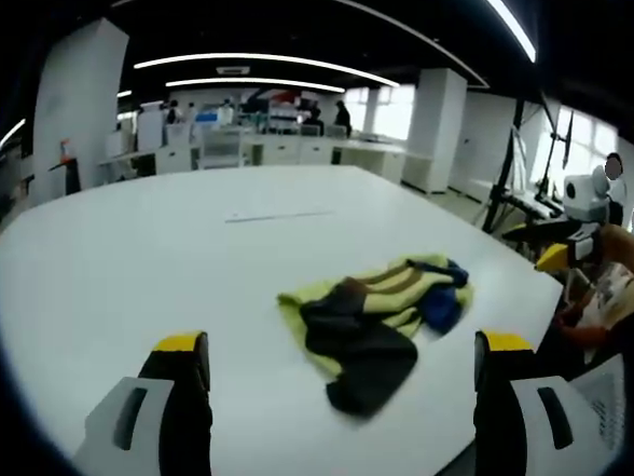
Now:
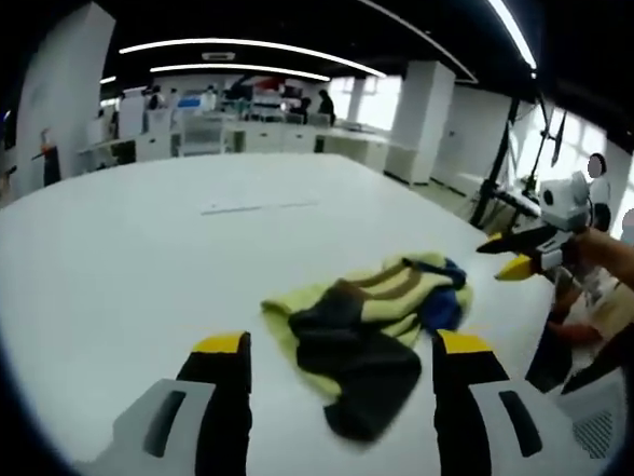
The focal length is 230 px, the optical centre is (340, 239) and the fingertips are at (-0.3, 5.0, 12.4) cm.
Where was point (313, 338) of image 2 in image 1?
[320, 325]
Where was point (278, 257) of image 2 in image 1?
[293, 258]
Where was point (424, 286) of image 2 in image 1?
[423, 283]
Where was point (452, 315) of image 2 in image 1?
[451, 310]
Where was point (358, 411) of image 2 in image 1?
[357, 389]
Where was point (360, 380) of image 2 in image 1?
[360, 362]
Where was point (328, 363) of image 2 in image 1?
[332, 347]
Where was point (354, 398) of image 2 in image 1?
[353, 378]
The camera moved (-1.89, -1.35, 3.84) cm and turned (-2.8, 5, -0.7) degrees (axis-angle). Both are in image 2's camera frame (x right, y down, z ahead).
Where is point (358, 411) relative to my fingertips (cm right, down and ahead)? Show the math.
Same point in image 1: (357, 389)
Lens distortion: too large to triangulate
Depth ≈ 15.4 cm
Right of the camera ≈ 1.5 cm
Down from the camera ≈ 14.6 cm
Offset = (right, down, depth) - fingertips = (1.5, 14.6, 15.4) - (-0.3, 5.0, 12.4) = (1.8, 9.6, 3.0) cm
If I closed now, would that point be between the fingertips? no
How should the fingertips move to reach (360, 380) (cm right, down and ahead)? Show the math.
Same point in image 1: (360, 362)
Lens distortion: too large to triangulate
Depth ≈ 18.6 cm
Right of the camera ≈ 1.9 cm
Down from the camera ≈ 13.3 cm
Offset = (right, down, depth) - fingertips = (1.9, 13.3, 18.6) - (-0.3, 5.0, 12.4) = (2.2, 8.3, 6.2) cm
If I closed now, would that point be between the fingertips? no
